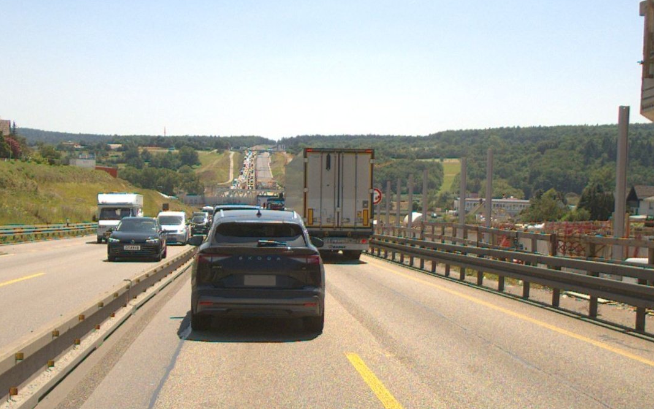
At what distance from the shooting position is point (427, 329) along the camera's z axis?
14.1 meters

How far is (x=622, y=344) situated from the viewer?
12.9 m

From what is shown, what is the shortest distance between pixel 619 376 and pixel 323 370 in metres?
3.01

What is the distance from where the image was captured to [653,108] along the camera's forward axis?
2190cm

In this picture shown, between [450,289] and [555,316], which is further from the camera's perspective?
[450,289]

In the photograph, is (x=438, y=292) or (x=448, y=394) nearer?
(x=448, y=394)

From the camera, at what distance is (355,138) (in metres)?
36.3

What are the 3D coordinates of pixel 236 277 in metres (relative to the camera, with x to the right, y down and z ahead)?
(-1.15, 0.88, 12.47)

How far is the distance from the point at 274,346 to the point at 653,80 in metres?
13.3

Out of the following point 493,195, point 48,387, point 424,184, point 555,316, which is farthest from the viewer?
point 424,184

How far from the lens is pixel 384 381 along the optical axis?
9.58 m

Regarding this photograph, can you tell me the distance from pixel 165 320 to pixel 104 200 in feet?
145

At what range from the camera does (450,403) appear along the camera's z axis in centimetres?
841

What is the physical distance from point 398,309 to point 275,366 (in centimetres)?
694

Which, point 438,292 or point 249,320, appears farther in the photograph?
point 438,292

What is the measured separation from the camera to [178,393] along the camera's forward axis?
28.2 ft

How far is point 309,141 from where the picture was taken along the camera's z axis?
3615 centimetres

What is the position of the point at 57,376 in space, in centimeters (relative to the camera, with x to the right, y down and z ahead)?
(-241, 146, 873)

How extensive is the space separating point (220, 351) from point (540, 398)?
13.4 ft

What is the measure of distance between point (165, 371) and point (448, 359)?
3.28 metres

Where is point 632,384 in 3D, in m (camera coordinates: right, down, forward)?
(2.94, 1.65, 9.70)

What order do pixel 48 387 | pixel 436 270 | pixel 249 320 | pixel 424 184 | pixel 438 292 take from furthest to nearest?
pixel 424 184
pixel 436 270
pixel 438 292
pixel 249 320
pixel 48 387

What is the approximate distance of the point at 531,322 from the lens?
15.5m
